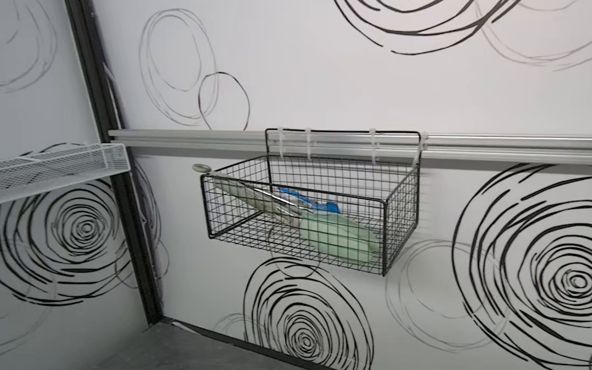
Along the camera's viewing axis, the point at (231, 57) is 26.5 inches out.
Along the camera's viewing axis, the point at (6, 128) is 28.8 inches out.
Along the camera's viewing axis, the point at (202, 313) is 35.4 inches out.
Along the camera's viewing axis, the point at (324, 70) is 22.7 inches out.
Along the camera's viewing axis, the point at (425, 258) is 22.1 inches out.
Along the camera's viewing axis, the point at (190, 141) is 28.9 inches out.
